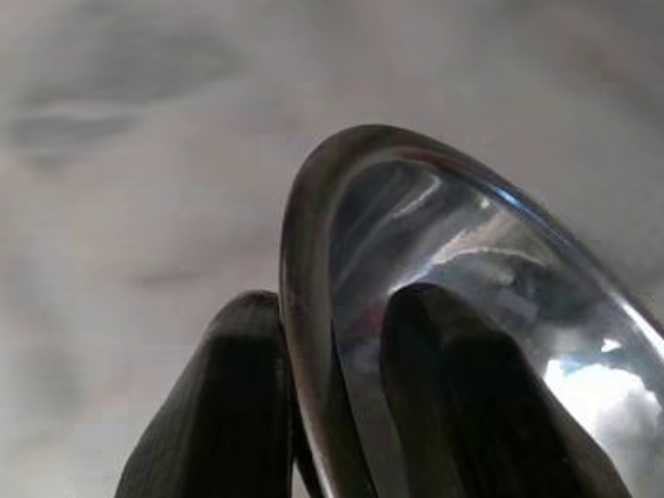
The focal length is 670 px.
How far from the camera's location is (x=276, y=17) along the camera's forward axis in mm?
814

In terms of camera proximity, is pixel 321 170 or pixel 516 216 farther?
pixel 516 216

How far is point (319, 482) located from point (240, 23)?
2.627ft

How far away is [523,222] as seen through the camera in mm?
191

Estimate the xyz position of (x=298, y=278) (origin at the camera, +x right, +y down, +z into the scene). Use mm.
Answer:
(-5, 4, 93)

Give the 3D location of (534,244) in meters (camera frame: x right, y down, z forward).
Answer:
(0.058, -0.001, 0.195)

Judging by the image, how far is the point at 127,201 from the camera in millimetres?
769

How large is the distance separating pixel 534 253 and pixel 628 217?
2.320ft

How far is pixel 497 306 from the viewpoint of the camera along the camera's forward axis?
192 mm

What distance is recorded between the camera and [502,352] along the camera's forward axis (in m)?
0.076

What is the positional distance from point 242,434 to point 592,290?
16.9cm

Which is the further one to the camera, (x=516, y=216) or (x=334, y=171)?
(x=516, y=216)

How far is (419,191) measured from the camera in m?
0.159

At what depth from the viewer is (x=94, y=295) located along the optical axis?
753 mm

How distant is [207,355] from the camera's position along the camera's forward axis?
75mm

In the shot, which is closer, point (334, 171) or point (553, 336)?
point (334, 171)

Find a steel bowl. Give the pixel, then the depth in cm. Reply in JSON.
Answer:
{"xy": [602, 395], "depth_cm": 20.9}

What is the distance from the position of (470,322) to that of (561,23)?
34.05 inches
